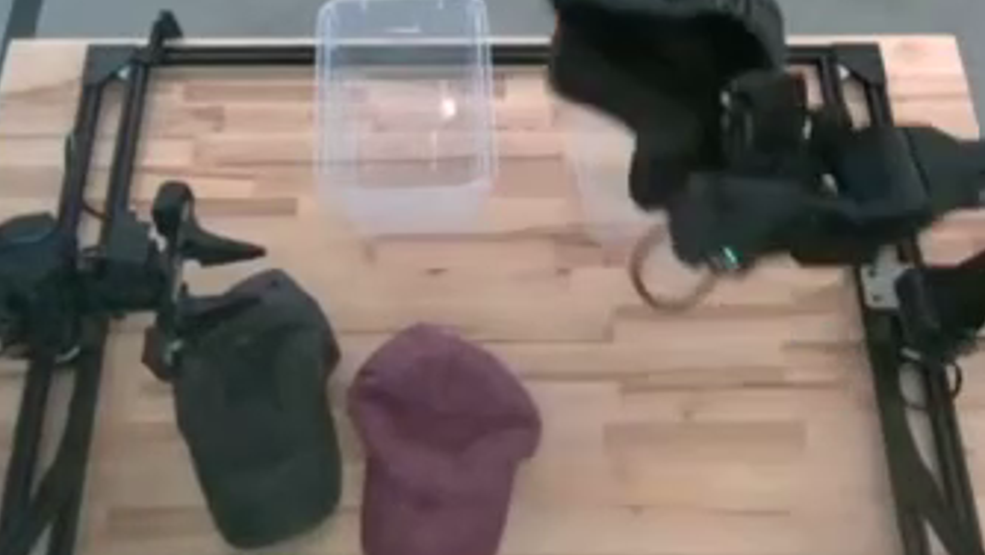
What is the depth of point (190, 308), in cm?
84.4
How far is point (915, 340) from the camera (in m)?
0.91
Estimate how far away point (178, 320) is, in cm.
83.1
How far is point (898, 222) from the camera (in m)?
0.59
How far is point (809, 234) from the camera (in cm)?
62.5
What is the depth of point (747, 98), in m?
0.69
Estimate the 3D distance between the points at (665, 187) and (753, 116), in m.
0.09
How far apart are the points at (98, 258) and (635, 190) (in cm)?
49.0
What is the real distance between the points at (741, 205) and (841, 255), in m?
0.07
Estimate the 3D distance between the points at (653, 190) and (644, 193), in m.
0.008
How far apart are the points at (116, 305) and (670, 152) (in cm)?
51.5
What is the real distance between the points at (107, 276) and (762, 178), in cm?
57.3
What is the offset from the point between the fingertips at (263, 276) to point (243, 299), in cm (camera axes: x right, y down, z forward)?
-1.5, 2.0, -2.1
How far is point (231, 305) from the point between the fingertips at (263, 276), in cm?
4.3
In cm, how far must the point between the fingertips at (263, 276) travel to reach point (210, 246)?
5.8
